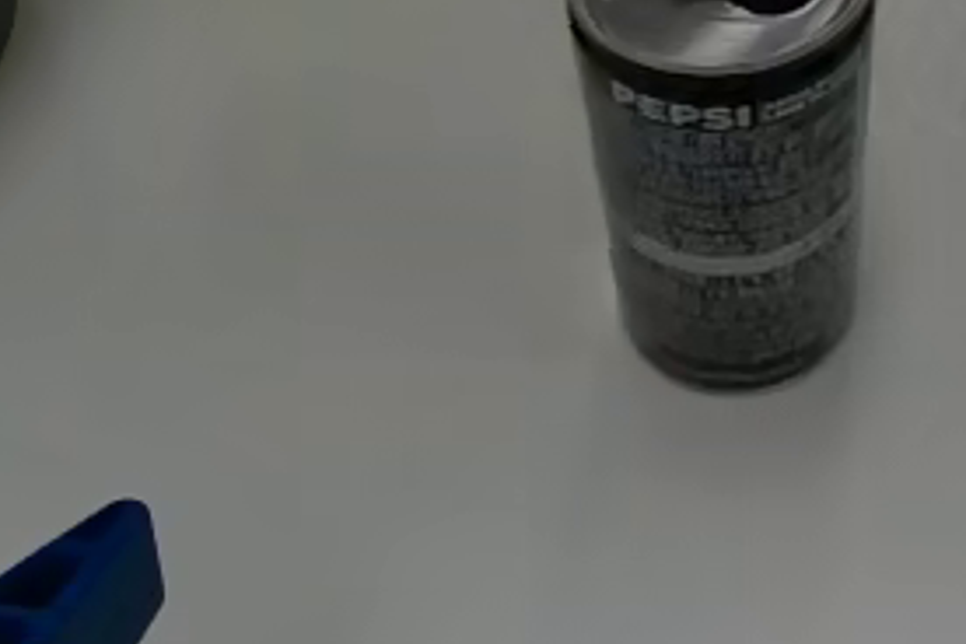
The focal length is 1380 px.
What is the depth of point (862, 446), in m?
0.281
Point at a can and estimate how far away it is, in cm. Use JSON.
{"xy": [726, 47], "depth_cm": 21.6}
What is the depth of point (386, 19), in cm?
36.7
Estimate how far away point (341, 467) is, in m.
0.286
